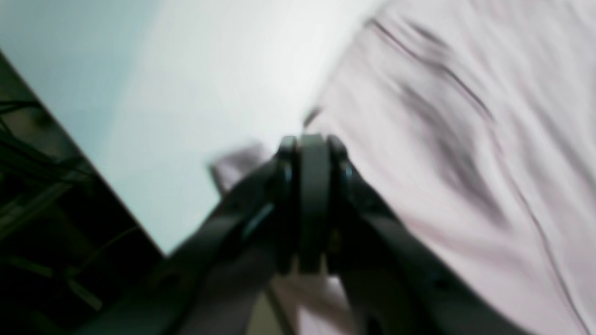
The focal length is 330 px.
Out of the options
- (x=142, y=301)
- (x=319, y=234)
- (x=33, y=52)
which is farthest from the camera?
(x=33, y=52)

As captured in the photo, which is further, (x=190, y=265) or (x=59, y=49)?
(x=59, y=49)

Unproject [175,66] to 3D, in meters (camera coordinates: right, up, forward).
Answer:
(-0.056, 0.046, 0.154)

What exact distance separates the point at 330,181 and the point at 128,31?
12.5cm

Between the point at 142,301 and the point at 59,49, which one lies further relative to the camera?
the point at 59,49

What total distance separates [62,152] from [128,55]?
0.799 meters

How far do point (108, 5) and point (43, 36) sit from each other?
3.2 cm

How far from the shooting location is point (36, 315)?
2.203ft

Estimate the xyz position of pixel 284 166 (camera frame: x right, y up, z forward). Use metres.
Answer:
(-0.004, 0.000, 0.101)

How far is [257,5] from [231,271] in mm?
148

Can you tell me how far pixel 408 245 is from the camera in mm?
71

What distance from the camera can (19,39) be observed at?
0.147 meters

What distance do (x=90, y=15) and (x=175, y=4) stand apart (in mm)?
39

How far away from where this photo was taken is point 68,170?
747 millimetres

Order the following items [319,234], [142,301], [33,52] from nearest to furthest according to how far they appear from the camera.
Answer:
1. [142,301]
2. [319,234]
3. [33,52]

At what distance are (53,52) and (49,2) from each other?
3.0cm

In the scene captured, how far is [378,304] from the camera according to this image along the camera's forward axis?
0.246 ft

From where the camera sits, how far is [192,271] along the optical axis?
0.208 feet

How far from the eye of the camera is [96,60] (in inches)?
5.86

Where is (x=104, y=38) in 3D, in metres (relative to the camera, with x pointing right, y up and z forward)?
(-0.089, 0.059, 0.154)

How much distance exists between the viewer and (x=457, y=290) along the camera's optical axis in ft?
0.199

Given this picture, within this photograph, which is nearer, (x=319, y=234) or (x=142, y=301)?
(x=142, y=301)

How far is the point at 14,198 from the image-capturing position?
0.734 m
